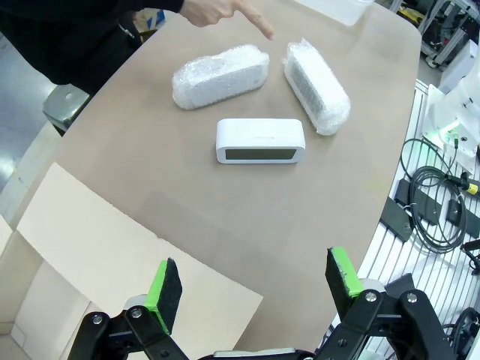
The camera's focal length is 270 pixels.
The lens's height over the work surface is 42.5 centimeters.
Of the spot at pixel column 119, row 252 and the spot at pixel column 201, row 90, the spot at pixel column 201, row 90 is lower.
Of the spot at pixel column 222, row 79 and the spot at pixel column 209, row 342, the spot at pixel column 209, row 342 is higher.
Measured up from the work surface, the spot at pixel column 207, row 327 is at 11.2 centimeters.
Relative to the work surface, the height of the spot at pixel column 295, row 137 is 7.1 centimeters.
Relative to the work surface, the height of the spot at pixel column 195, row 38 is 0.0 centimeters.
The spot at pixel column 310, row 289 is 0.0 centimeters above the work surface.
